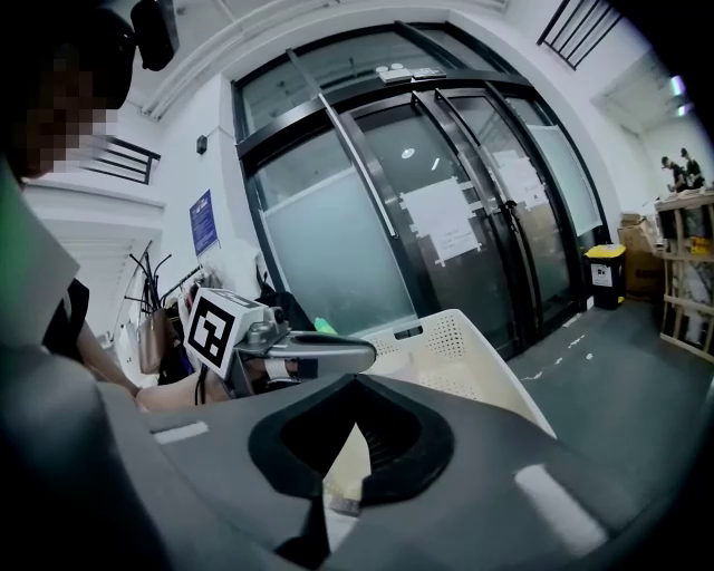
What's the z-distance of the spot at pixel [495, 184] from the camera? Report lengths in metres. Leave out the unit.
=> 0.957
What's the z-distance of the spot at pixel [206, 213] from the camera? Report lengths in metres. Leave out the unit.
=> 0.982
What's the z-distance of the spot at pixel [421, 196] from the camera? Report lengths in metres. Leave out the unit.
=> 1.098
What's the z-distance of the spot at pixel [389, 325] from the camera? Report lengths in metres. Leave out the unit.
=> 1.245
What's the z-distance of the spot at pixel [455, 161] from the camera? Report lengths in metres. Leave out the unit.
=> 1.031
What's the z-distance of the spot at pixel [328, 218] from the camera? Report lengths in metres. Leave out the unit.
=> 1.238
